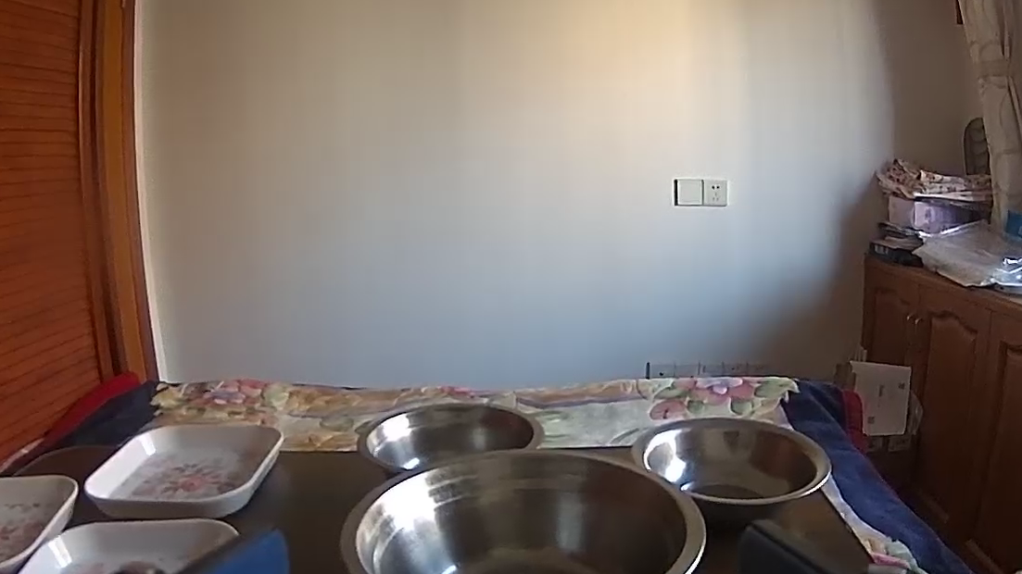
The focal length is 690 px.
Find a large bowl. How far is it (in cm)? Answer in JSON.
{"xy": [531, 561], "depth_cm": 37.8}
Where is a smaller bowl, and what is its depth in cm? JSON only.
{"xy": [408, 440], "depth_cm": 50.2}
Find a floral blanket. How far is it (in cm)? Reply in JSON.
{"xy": [583, 415], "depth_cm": 137.9}
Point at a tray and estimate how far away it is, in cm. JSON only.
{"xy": [170, 469], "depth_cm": 51.3}
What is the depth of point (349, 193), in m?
2.129
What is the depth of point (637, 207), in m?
2.098
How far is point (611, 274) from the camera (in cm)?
215.4
